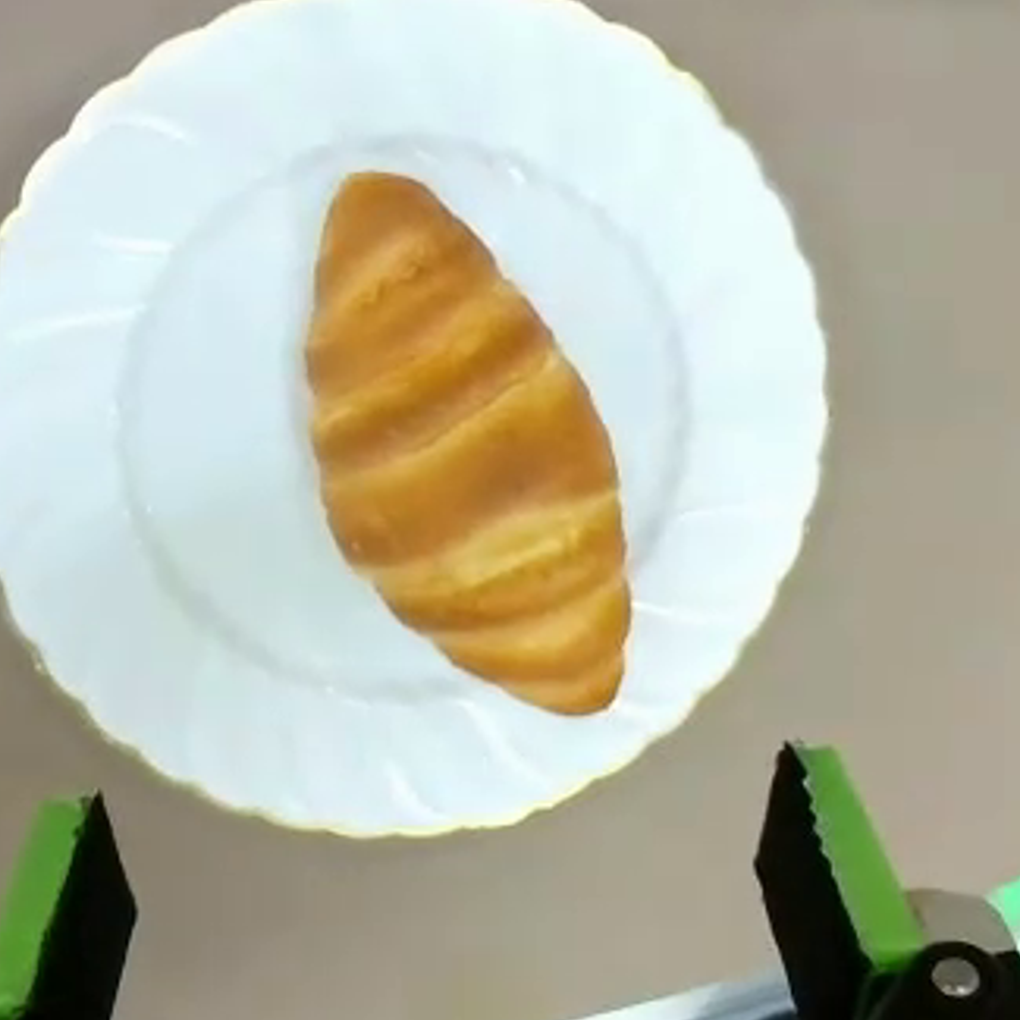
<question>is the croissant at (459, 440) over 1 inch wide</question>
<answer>yes</answer>
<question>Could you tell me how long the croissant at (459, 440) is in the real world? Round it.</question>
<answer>Physically, the croissant at (459, 440) is about 13 centimetres in length.</answer>
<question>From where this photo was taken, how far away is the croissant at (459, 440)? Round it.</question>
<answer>Along the camera's viewing axis, the croissant at (459, 440) is 25 centimetres out.</answer>
